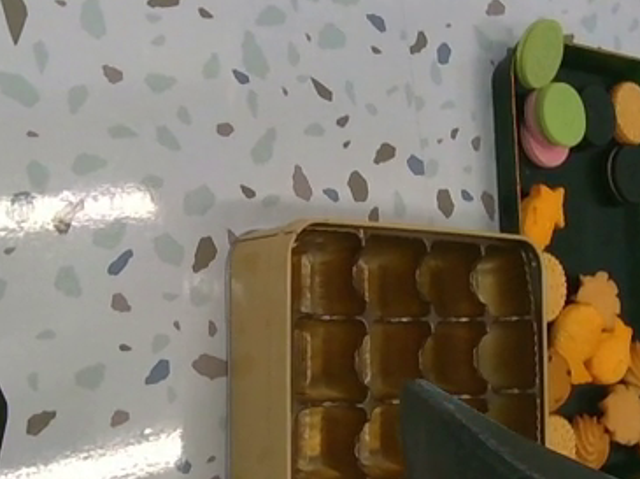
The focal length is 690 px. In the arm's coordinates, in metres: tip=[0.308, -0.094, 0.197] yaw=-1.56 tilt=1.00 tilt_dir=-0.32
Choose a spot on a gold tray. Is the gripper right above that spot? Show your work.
Gold tray: at (348, 311)
Where the gripper would land: (29, 360)
Error right in the image ≈ 0.152 m
Error up in the image ≈ 0.023 m
Image right, in the arm's axes = (cos(yaw), sin(yaw)) = (cos(-1.56), sin(-1.56)) = (0.011, -1.000)
Image up, in the arm's axes = (-sin(yaw), cos(yaw)) = (1.000, 0.011)
Move = error right * image right + error up * image up = 0.152 * (0.011, -1.000) + 0.023 * (1.000, 0.011) = (0.025, -0.152) m
New position = tip + move = (0.308, -0.094) + (0.025, -0.152) = (0.333, -0.246) m
Distance to move = sqrt(0.025^2 + (-0.152)^2) = 0.154 m
Lined up (within 0.02 m)? 0.154 >= 0.02, so no
